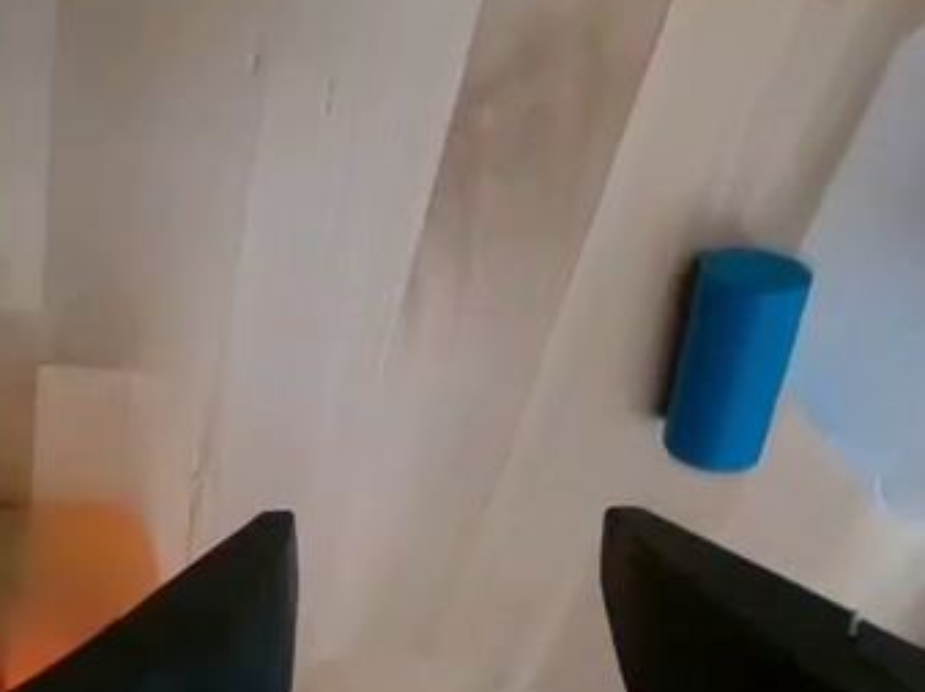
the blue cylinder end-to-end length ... 2.6 inches
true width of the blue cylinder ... 1.3 inches
